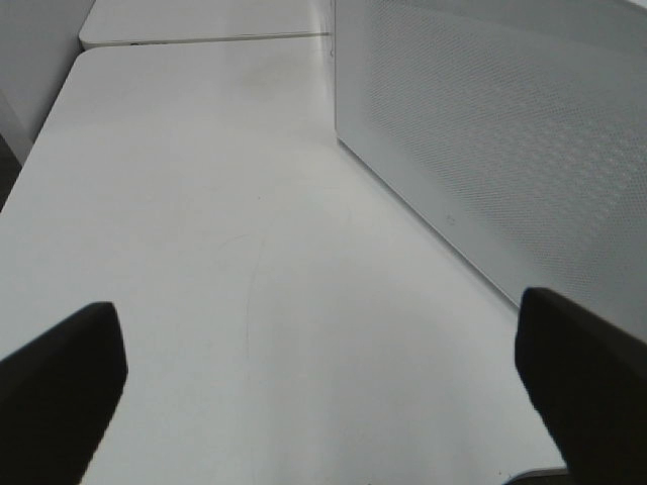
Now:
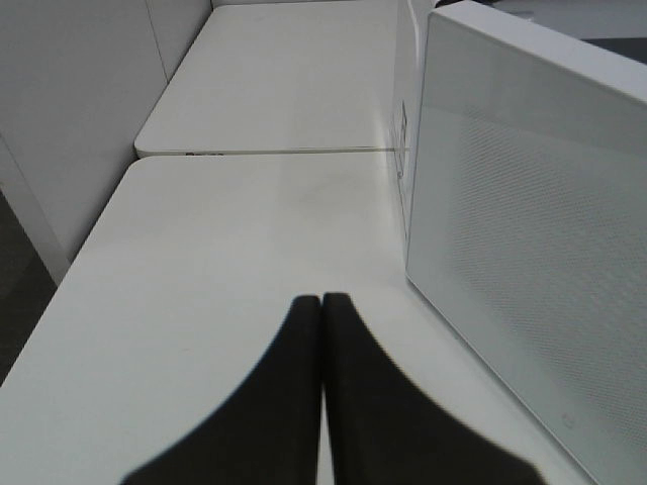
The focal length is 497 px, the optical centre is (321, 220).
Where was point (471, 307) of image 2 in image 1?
[384, 150]
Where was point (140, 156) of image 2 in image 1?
[85, 48]
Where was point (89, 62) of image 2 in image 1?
out of view
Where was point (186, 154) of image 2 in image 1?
[131, 44]
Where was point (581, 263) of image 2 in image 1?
[452, 88]
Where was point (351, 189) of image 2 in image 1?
[289, 70]
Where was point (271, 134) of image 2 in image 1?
[212, 23]
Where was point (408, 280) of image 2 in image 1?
[338, 139]
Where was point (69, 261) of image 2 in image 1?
[31, 141]
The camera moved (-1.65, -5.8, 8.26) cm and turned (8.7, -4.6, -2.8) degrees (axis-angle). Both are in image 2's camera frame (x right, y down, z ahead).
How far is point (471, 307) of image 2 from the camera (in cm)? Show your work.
In image 1: (384, 150)
Lens distortion: small
Without the rotation = (384, 150) rotated by (-8.7, 4.6, 2.8) degrees = (426, 230)
Shift in y = 230 - 307 = -77 px
Pixels from centre = 230 - 220 = 10 px
Depth = (focal length · move down - pixels from centre · move ahead) / shift = (497 · (-5.8) - 10 · 8.26) / (-77) = (-2882.6 - 82.6) / (-77) = -2965.2 / (-77) = 38.5 cm
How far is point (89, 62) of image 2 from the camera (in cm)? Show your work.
In image 1: out of view, so can't triangulate
Depth by eye ≈ 57.2 cm
